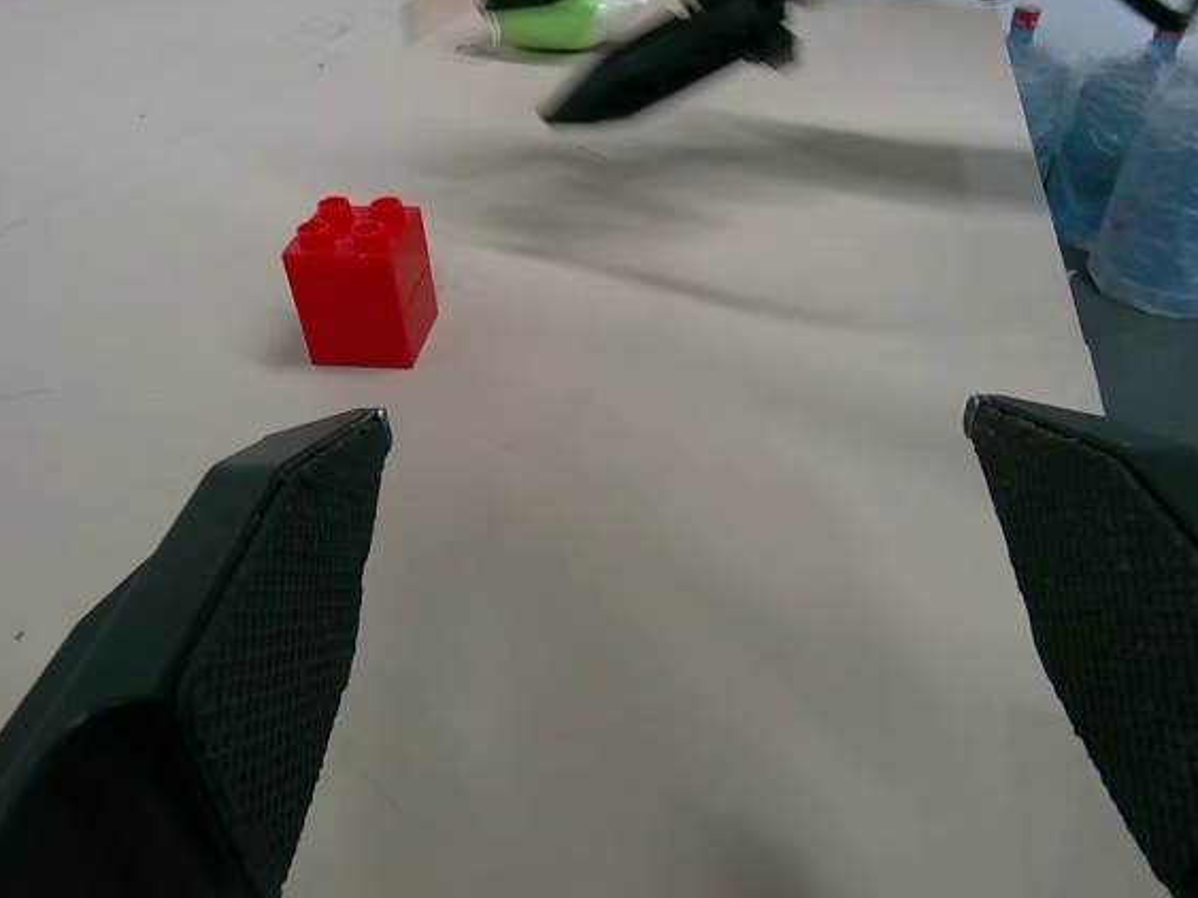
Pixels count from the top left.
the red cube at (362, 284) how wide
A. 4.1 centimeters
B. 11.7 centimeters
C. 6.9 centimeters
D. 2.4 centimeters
A.
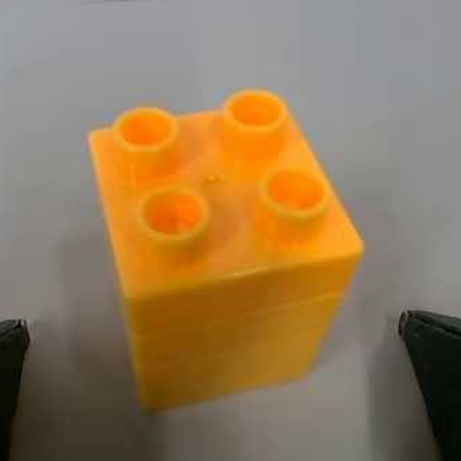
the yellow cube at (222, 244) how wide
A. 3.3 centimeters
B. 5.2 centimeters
A.
